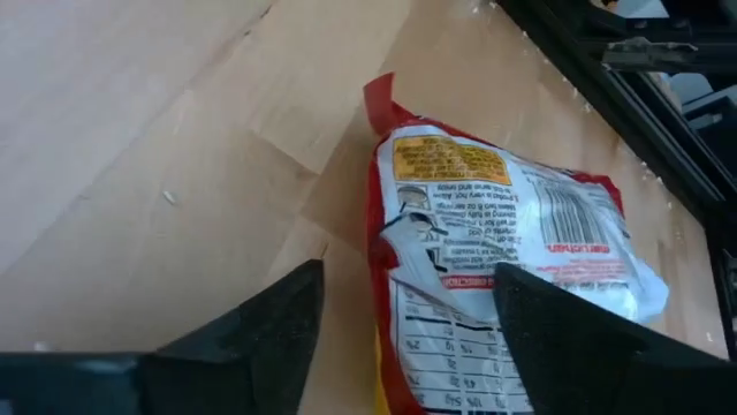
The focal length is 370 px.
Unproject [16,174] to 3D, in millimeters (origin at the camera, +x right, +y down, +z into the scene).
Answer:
(-81, -8, 84)

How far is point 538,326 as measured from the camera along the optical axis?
0.267 feet

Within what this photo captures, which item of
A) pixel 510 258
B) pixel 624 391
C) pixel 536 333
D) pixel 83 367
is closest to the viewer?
pixel 83 367

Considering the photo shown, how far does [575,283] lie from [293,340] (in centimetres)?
8.9

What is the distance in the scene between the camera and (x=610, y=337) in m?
0.064

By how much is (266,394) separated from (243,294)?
44mm

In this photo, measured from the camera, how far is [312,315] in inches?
3.64

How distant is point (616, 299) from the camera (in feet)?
0.395

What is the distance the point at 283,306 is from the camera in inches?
3.02

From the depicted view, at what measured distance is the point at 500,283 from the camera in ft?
0.329

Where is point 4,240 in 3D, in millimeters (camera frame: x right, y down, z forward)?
(-80, 6, 80)

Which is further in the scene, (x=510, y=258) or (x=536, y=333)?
(x=510, y=258)

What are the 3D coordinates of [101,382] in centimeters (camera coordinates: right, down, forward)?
(-2.6, 1.7, 3.6)

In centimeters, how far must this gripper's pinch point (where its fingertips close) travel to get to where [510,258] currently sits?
3.2

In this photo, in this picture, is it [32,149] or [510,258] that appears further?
[510,258]

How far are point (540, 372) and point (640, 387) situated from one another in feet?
0.092

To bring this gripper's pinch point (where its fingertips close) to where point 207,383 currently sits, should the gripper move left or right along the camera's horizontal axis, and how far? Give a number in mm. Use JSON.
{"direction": "left", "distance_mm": 31}

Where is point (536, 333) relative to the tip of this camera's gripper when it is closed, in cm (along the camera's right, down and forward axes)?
(2.6, 0.8, -2.7)

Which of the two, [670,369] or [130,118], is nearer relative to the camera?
[670,369]

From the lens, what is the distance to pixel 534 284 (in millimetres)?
88

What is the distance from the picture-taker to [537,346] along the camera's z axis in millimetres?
82

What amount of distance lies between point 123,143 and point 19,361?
0.077 metres

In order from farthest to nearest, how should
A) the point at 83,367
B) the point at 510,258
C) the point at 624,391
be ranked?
the point at 510,258, the point at 624,391, the point at 83,367

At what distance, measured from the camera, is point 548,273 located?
114 millimetres

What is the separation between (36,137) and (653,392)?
132 mm

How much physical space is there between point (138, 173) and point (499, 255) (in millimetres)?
103
